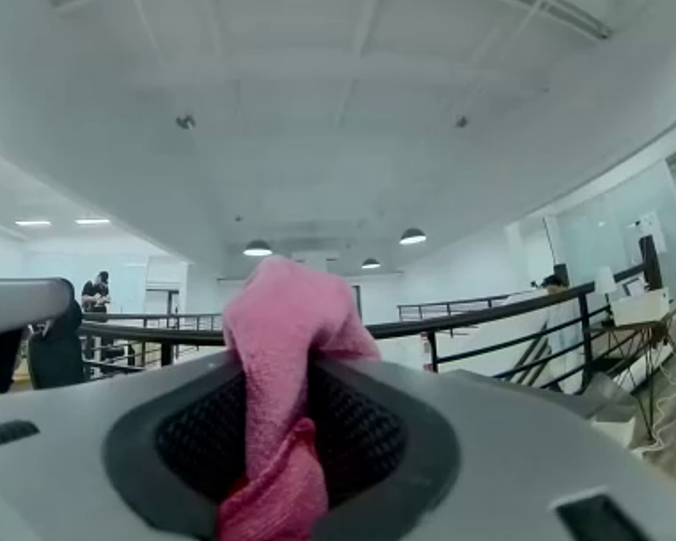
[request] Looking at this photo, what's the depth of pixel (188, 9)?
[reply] ~1.394 m
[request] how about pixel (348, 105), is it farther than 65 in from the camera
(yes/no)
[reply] yes
